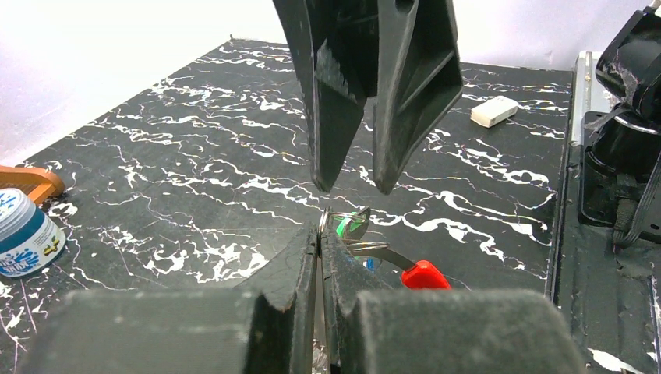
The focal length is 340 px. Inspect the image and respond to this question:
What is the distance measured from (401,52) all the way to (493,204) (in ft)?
0.858

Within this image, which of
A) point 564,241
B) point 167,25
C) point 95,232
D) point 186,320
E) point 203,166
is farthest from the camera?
point 167,25

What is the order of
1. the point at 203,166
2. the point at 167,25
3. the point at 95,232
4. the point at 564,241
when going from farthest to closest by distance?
1. the point at 167,25
2. the point at 203,166
3. the point at 95,232
4. the point at 564,241

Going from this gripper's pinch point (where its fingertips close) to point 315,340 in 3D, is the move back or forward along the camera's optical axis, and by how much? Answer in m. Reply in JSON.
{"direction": "forward", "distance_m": 0.116}

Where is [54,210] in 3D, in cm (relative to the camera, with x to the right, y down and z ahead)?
(-34.1, 2.6, 41.9)

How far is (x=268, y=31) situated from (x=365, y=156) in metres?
0.521

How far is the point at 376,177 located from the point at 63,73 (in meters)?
0.625

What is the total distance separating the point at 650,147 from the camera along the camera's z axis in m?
0.315

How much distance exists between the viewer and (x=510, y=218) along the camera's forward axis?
331 mm

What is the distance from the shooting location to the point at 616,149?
1.098 feet

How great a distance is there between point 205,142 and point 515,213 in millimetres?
410

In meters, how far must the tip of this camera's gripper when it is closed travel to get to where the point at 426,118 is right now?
0.082

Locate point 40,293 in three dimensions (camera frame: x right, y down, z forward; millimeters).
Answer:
(-283, 103, 331)

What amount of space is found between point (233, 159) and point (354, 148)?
0.534ft

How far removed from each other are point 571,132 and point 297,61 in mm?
406

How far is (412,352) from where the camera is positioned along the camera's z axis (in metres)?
0.030

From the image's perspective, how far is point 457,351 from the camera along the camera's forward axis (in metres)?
0.030

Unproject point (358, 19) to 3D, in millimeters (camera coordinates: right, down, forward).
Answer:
(18, -90, 177)

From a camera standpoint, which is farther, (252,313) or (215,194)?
(215,194)

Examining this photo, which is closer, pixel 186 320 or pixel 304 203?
pixel 186 320

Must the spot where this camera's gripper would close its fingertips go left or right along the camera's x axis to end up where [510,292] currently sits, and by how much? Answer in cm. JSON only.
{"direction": "right", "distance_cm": 2.1}

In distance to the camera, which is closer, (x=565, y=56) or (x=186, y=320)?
(x=186, y=320)

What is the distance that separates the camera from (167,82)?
2.184ft

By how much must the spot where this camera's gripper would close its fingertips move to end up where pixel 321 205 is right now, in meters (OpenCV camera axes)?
(-0.001, -0.001, 0.224)

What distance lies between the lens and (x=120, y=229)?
0.382m

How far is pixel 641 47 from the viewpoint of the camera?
0.918 feet

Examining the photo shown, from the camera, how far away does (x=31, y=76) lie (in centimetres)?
51.1
